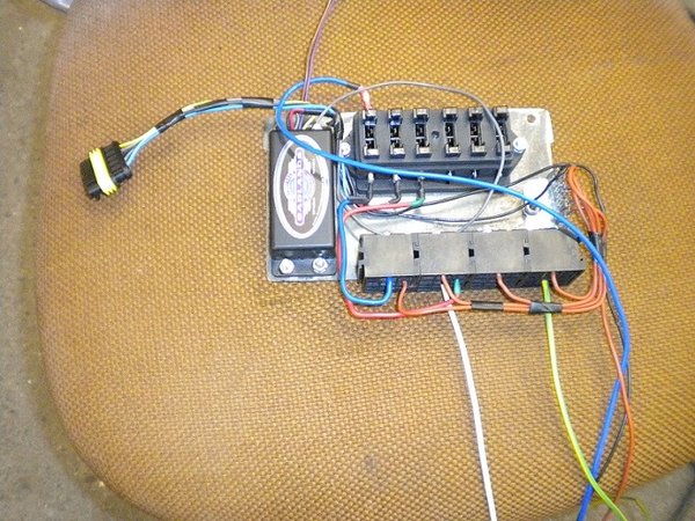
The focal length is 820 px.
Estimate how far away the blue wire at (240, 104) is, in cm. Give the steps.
Opposite edges: (124, 160), (330, 107)
True size ≈ 12.8 cm
Size in the image = √((330 − 124)² + (160 − 107)²) = 213 px
Distance from the camera = focal length × true size ÷ size in the image = 820 × 12.8 ÷ 213 = 49.3 cm
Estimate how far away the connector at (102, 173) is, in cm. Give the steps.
Opposite edges: (83, 187), (130, 168)
True size ≈ 3.1 cm
Size in the image = √((130 − 83)² + (187 − 168)²) = 51 px
Distance from the camera = focal length × true size ÷ size in the image = 820 × 3.1 ÷ 51 = 49.8 cm
